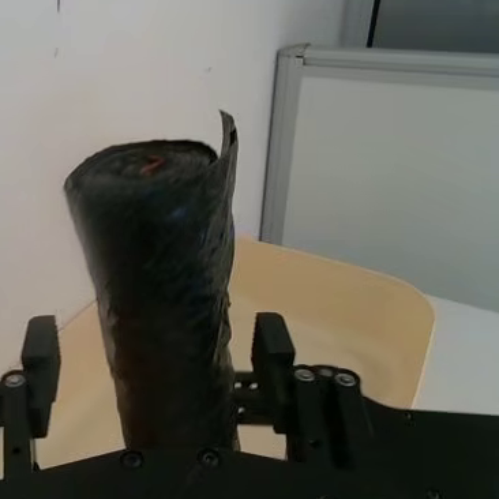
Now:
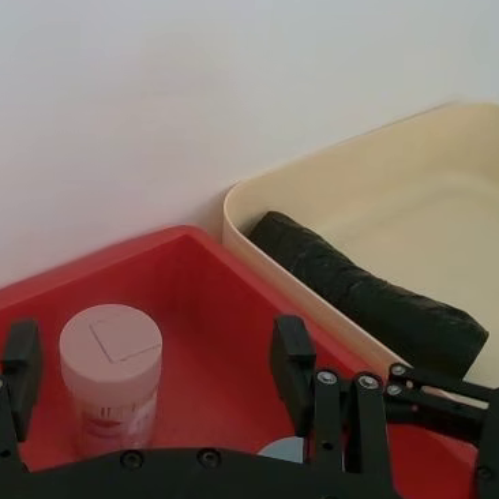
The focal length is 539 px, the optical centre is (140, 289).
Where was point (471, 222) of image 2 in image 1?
hidden
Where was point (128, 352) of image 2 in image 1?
out of view
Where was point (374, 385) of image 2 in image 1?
on the gripper
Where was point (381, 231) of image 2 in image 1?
hidden
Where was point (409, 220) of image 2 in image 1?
hidden
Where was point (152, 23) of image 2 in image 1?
out of view
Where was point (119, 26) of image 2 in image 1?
out of view
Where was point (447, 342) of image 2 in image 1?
out of view
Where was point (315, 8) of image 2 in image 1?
out of view
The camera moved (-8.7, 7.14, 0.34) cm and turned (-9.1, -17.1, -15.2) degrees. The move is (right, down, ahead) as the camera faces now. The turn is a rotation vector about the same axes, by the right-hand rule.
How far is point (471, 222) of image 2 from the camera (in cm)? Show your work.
In image 1: hidden, so can't triangulate
Estimated depth ≈ 51.6 cm
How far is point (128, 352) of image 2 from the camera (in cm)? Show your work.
In image 1: out of view, so can't triangulate
Estimated depth ≈ 25.4 cm
